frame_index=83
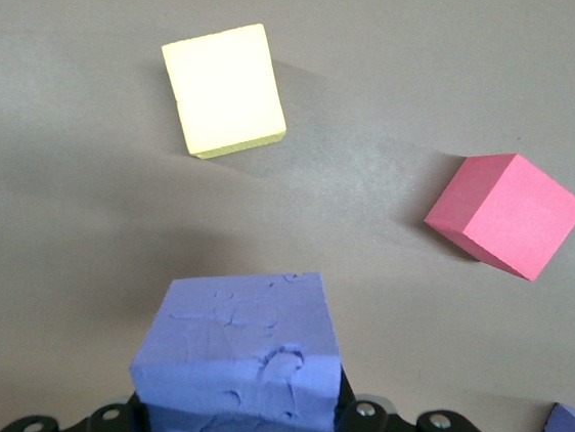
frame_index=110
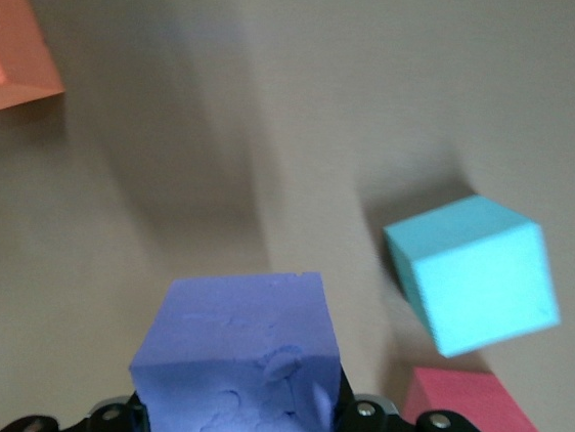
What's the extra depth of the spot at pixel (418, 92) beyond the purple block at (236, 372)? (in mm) 120 mm.
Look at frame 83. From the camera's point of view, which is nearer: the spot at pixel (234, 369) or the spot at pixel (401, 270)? The spot at pixel (234, 369).
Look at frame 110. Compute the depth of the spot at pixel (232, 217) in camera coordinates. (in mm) 249 mm.
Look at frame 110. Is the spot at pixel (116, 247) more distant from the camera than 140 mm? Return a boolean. True
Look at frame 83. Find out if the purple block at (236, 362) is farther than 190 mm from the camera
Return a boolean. False
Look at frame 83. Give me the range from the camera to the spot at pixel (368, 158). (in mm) 297 mm.
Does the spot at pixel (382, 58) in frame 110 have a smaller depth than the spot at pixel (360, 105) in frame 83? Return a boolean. True
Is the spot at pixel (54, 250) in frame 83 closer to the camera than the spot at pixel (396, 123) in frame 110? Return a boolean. False
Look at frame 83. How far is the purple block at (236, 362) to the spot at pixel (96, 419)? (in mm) 42 mm.
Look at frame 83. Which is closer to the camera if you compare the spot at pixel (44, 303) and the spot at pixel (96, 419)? The spot at pixel (96, 419).
